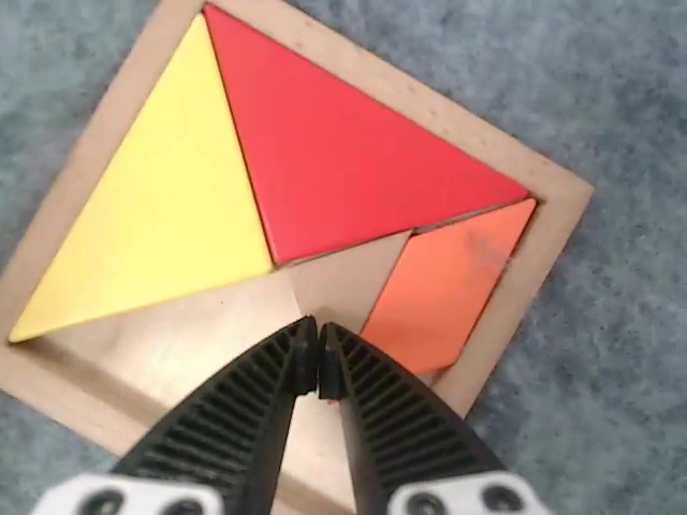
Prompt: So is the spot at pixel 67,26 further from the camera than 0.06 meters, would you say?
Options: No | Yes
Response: Yes

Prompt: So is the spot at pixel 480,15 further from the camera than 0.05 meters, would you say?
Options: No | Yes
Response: Yes

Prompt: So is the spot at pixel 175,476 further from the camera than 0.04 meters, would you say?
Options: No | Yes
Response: Yes

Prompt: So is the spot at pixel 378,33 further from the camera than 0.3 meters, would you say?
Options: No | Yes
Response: No

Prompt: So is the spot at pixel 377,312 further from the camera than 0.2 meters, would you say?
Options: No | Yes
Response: No

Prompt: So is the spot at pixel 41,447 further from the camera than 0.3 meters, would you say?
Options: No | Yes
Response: No

